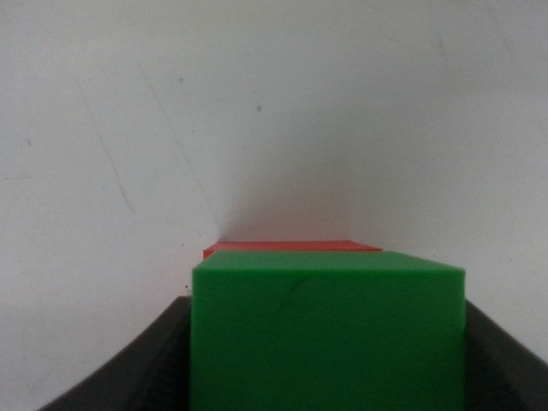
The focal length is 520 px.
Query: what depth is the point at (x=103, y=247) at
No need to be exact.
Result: ~19 centimetres
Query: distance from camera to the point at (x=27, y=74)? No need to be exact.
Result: ~18 centimetres
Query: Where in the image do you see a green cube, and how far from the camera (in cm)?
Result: (x=328, y=331), 10 centimetres
